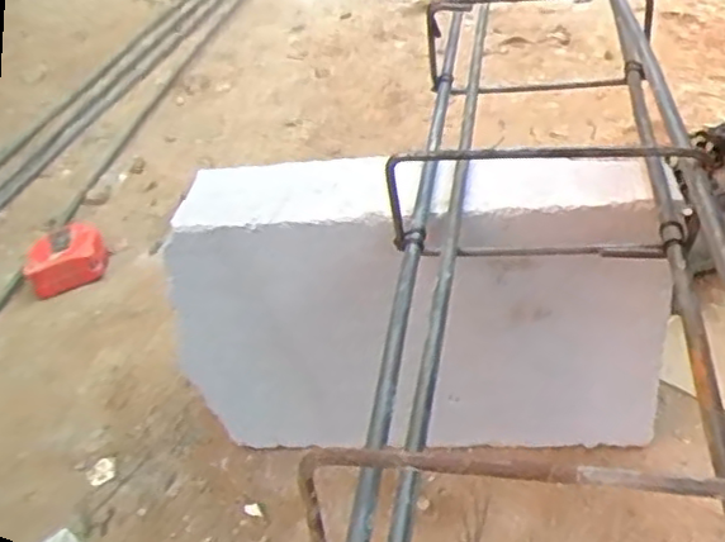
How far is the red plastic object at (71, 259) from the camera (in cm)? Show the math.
Edges: (23, 273), (105, 243)
Real size ~ 9.1 cm
Apparent size = sqrt((105 - 23)**2 + (273 - 243)**2) = 87 px
Focal length ~ 750 px
Distance from the camera = focal length * real size / apparent size = 750 * 9.1 / 87 = 78.4 cm
